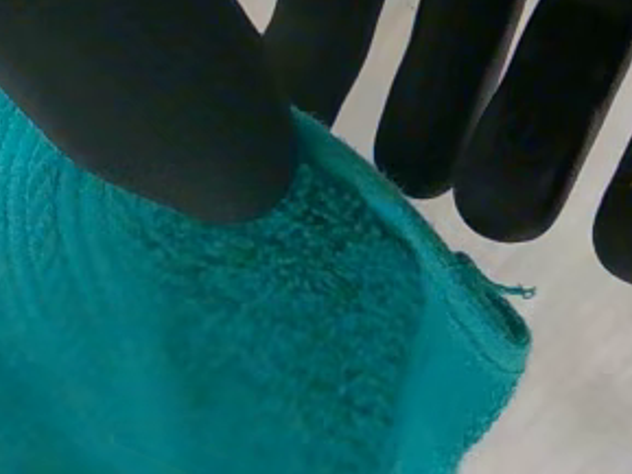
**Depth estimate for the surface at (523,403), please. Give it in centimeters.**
59.9

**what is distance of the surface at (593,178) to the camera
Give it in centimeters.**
58.6

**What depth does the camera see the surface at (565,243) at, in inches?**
23.3

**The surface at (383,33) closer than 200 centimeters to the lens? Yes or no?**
yes

